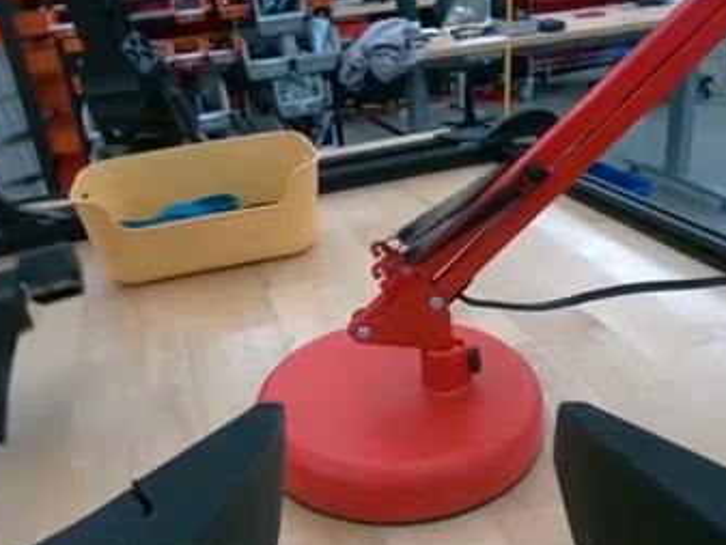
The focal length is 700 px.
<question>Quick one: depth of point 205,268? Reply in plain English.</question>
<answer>Along the camera's viewing axis, point 205,268 is 57.6 cm out.</answer>
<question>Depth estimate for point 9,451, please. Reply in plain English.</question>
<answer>Measured from the camera, point 9,451 is 38.1 cm away.</answer>
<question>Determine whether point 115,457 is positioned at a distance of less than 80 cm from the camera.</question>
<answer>Yes.</answer>
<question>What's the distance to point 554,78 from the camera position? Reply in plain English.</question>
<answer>Point 554,78 appears at a camera distance of 421.2 cm.</answer>
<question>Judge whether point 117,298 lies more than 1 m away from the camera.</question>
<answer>No.</answer>
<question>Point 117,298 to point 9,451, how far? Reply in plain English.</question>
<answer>Straight-line distance, point 117,298 to point 9,451: 19.7 cm.</answer>
